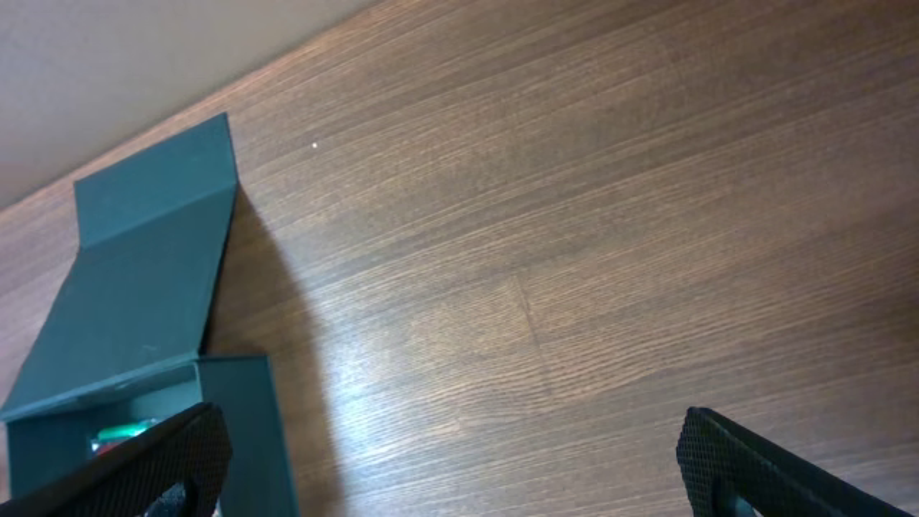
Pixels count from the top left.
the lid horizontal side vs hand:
left
